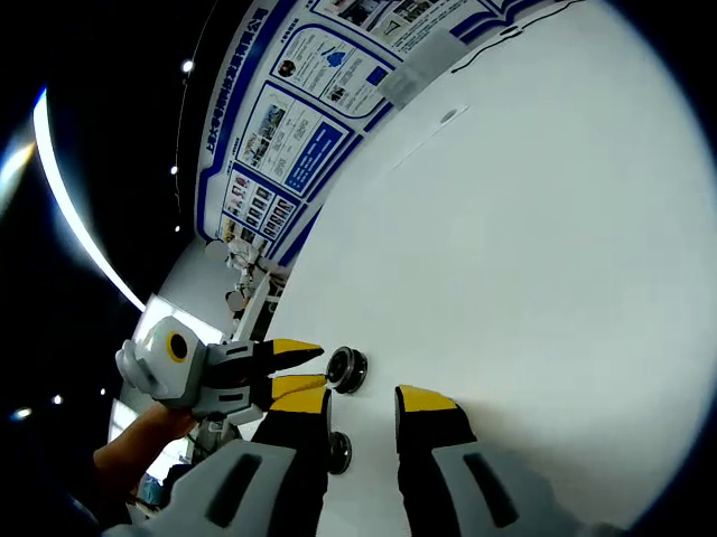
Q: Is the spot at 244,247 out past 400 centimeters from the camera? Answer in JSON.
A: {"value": false}
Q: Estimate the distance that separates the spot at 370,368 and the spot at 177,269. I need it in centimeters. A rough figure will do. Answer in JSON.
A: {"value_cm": 480}
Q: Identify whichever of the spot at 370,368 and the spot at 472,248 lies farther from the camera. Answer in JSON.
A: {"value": "spot at 370,368"}
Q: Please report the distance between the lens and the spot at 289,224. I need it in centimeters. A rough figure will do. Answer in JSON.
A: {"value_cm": 328}
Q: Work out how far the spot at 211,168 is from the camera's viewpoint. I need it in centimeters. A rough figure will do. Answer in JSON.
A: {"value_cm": 252}
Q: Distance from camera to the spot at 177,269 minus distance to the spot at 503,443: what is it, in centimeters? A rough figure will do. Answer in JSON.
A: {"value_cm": 340}
